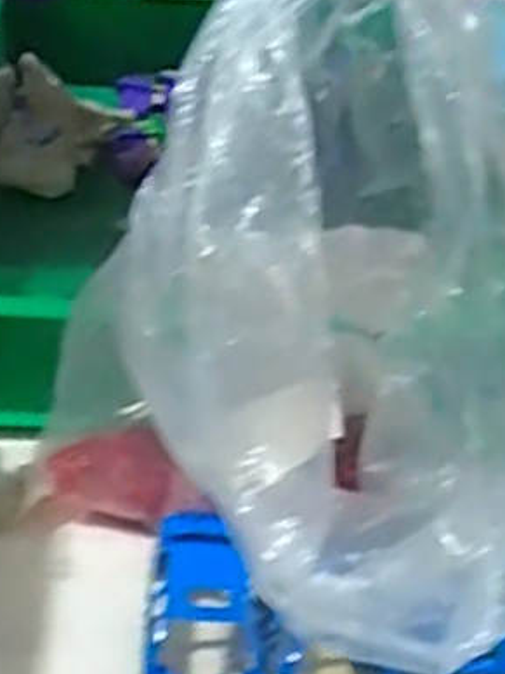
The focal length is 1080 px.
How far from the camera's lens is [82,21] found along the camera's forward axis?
1028mm

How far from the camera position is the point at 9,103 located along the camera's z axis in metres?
0.859

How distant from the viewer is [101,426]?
19.93 inches

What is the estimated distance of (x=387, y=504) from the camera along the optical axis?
0.397 meters

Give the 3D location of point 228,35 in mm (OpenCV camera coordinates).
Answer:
(-8, -86, 326)

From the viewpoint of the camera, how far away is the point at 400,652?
31.7 cm

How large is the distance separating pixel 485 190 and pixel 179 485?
0.676 feet

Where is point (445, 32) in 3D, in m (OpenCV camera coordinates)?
(0.059, -0.093, 0.357)

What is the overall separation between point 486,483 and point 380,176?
0.492 feet

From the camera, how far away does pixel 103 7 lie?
3.381 feet

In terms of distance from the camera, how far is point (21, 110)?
84.4 centimetres

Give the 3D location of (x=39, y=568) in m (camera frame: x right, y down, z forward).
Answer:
(-0.098, 0.107, 0.485)

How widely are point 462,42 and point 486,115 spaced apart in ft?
0.083

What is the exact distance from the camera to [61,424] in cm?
51.0

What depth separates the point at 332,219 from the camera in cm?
48.2
